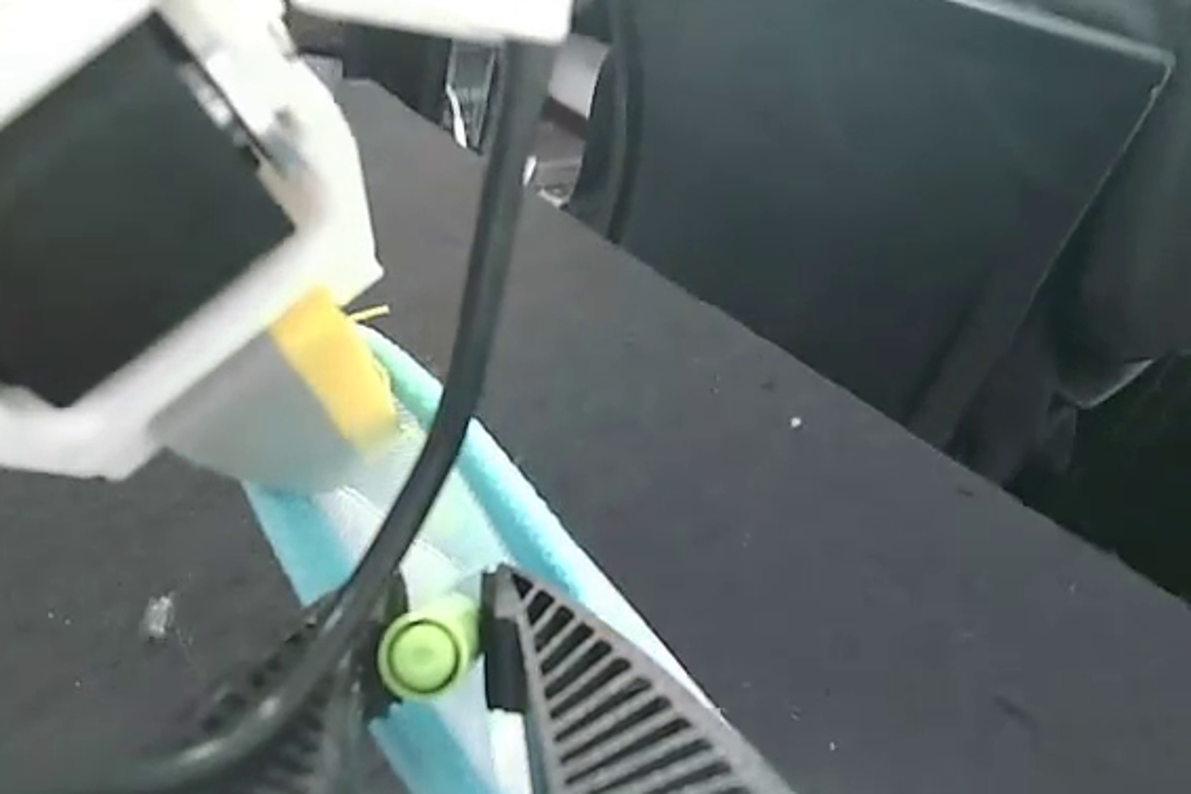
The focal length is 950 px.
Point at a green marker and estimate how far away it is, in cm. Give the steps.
Position in the image: (423, 656)
Edges: (381, 676), (477, 623)
Size in pixels = √((477 - 381)² + (676 - 623)²) = 110 px
Real size ≈ 1.4 cm
Depth = focal length · real size / size in pixels = 950 · 1.4 / 110 = 12.1 cm
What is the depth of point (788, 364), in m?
0.51
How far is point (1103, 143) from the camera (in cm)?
57.8
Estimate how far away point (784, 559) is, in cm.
39.0
